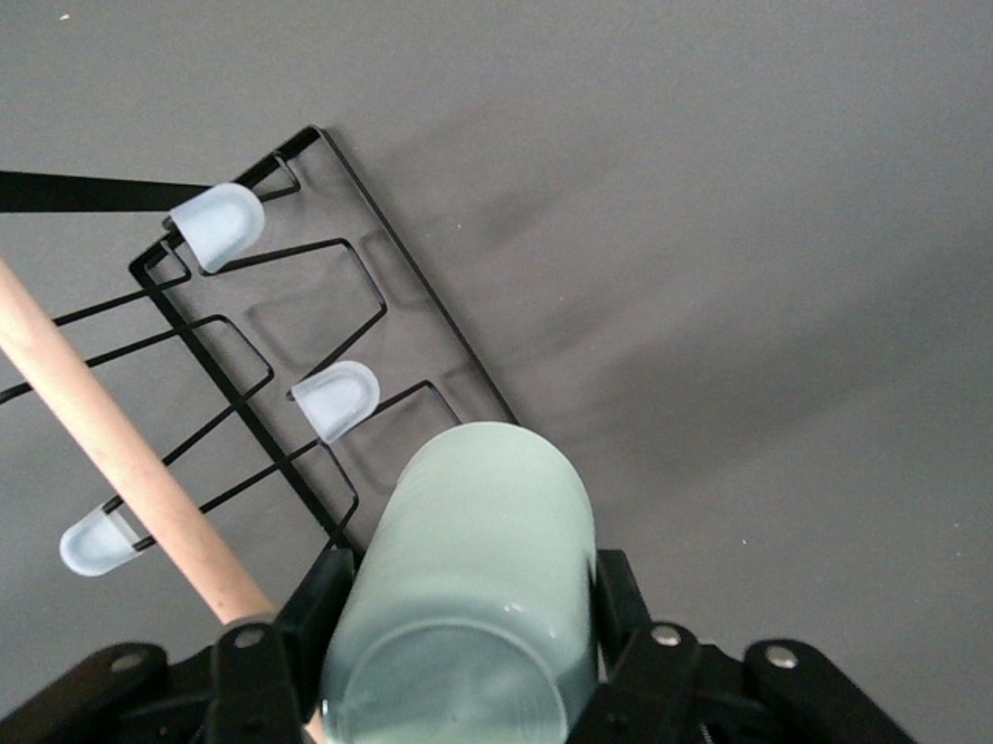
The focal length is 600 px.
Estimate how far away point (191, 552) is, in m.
0.173
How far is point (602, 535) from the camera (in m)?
0.364
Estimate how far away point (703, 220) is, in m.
0.316
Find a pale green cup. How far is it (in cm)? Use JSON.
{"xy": [463, 644], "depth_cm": 10.9}
